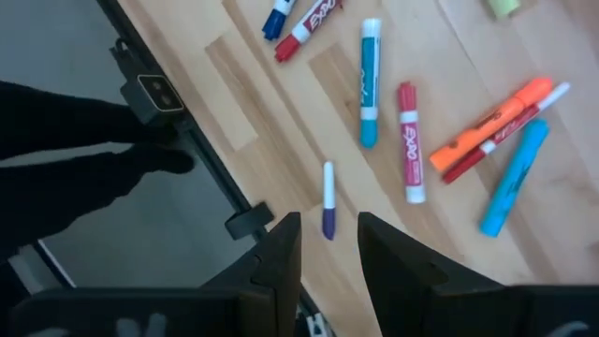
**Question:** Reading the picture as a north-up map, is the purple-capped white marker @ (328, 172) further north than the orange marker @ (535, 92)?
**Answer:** no

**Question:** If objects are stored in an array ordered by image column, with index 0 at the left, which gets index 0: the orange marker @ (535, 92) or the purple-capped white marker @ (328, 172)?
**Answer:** the purple-capped white marker

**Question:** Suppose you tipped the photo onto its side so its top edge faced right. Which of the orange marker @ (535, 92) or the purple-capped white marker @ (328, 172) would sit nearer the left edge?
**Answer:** the purple-capped white marker

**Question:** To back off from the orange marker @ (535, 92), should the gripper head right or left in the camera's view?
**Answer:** left

